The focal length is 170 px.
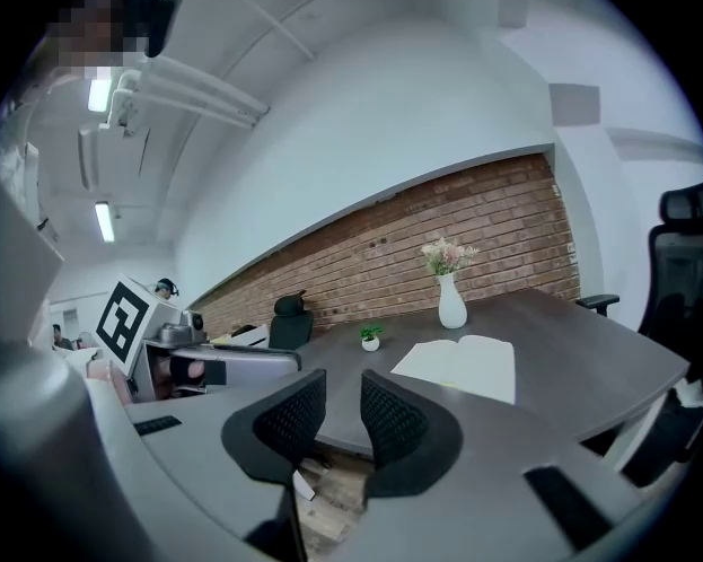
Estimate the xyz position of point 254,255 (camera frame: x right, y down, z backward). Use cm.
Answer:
(-81.4, -21.8, -131.0)

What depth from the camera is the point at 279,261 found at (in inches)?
54.04

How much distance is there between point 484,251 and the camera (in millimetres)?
752

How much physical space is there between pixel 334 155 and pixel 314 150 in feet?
0.583

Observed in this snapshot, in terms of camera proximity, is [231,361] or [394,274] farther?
[394,274]

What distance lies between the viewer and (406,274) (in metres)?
0.945

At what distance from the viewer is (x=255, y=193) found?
1230 mm

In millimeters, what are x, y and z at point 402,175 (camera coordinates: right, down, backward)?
(257, -530, -767)

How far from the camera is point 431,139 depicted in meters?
0.675

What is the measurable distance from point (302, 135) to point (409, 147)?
0.762m

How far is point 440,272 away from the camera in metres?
0.565

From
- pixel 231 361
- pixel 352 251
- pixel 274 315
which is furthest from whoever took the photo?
pixel 274 315

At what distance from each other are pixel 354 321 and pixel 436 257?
27.69 inches

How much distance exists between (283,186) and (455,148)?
1.084 meters

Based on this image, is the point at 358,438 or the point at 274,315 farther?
the point at 274,315

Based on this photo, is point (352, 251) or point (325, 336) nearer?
point (325, 336)

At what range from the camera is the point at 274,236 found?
117.7 cm

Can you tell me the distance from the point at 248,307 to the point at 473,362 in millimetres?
1929

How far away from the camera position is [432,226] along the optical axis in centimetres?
85.7

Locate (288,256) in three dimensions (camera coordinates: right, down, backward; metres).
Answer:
(-0.509, -0.198, -1.320)

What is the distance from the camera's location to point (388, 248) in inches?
38.38

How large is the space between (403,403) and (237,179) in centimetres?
199.4

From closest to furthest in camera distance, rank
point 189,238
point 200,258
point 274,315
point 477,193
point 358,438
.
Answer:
1. point 358,438
2. point 477,193
3. point 274,315
4. point 200,258
5. point 189,238
